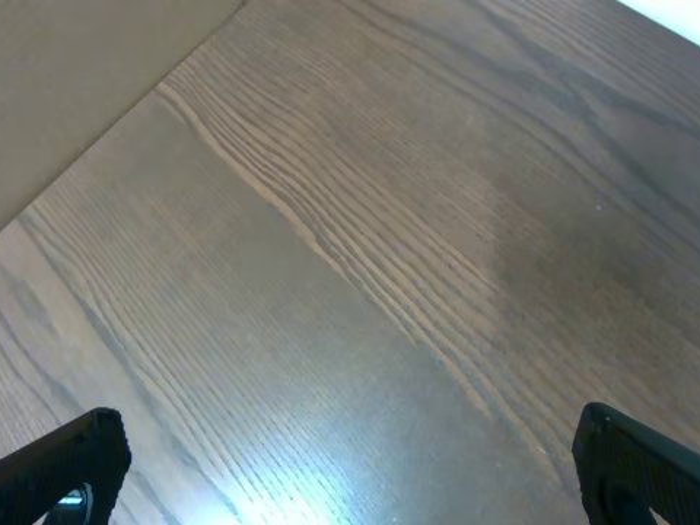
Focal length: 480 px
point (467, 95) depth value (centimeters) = 43.2
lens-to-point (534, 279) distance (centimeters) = 37.8
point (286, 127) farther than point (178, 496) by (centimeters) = 8.1
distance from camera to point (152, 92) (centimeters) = 49.3
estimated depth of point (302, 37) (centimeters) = 48.2
